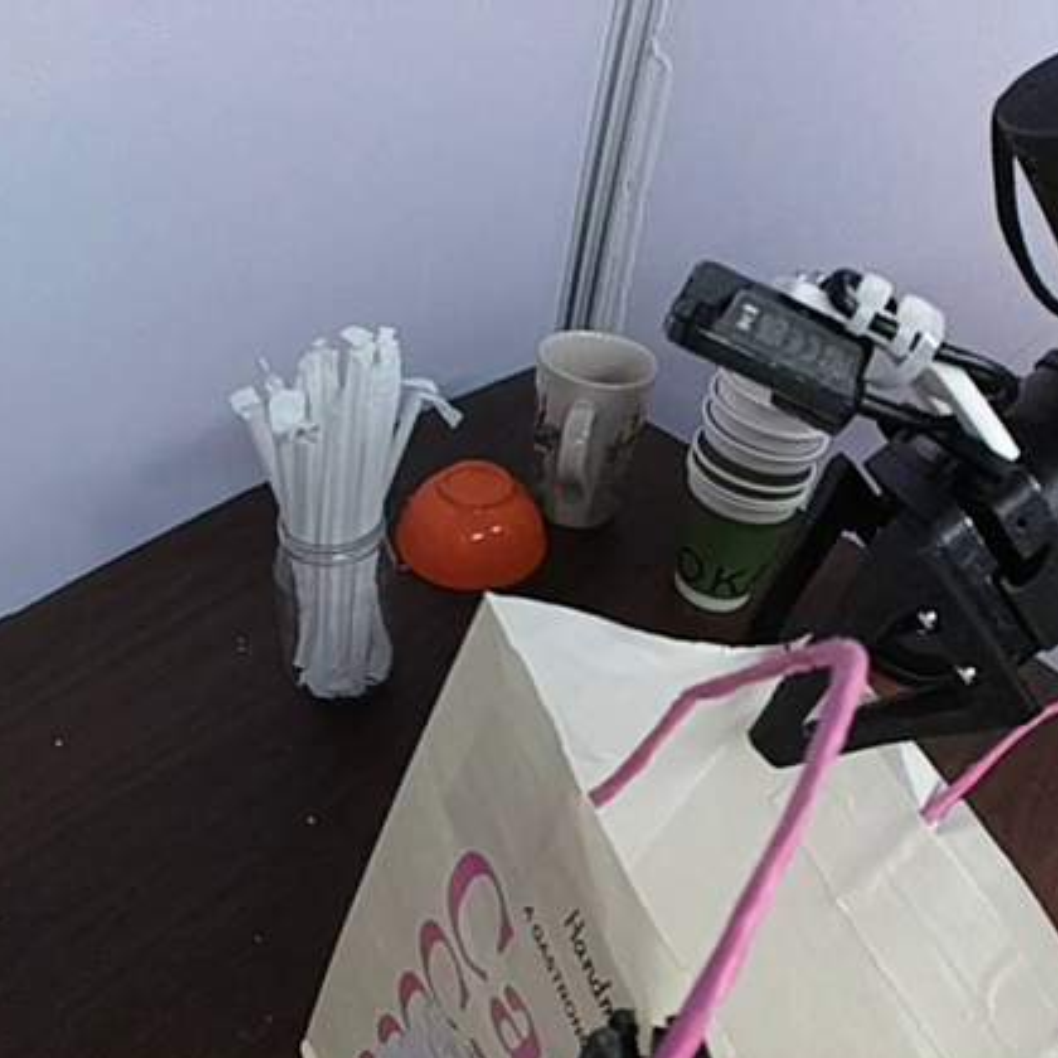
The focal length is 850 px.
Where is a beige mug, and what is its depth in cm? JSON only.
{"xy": [600, 396], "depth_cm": 58.7}
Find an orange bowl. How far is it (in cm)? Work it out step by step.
Position in the image: (472, 535)
Endpoints: (472, 462), (472, 590)
Size in the image = 590 - 462 = 128 px
Real size ≈ 9.8 cm
Depth = focal length × real size / size in the image = 850 × 9.8 / 128 = 65.1 cm
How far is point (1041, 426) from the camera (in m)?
0.212
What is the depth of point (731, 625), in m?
0.638
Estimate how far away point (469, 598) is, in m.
0.606
